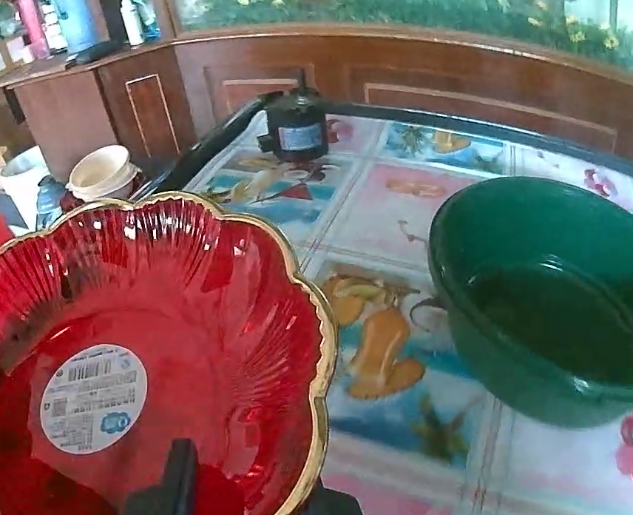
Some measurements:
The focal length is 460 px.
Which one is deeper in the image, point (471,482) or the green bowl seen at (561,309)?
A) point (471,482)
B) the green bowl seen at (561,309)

B

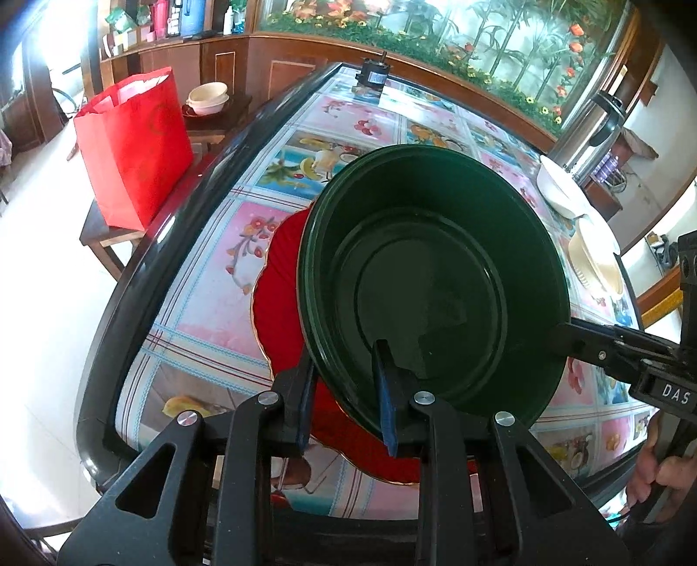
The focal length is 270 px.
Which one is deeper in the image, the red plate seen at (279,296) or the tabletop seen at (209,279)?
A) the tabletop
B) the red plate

A

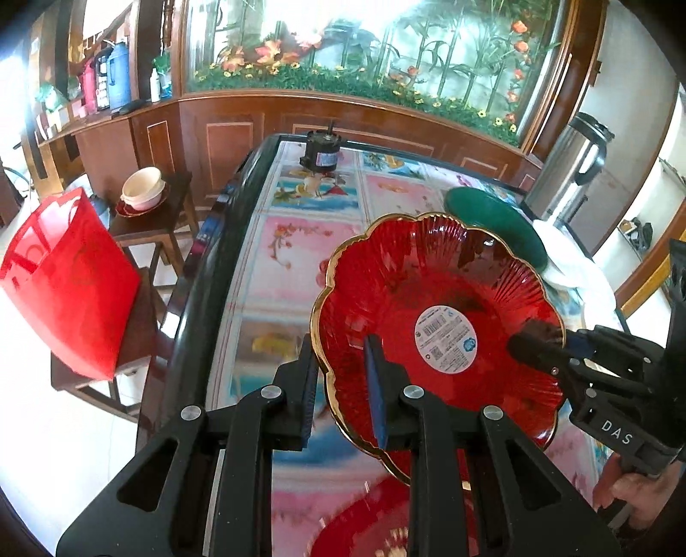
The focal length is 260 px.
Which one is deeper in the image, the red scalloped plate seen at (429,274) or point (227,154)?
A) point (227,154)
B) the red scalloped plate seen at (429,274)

A

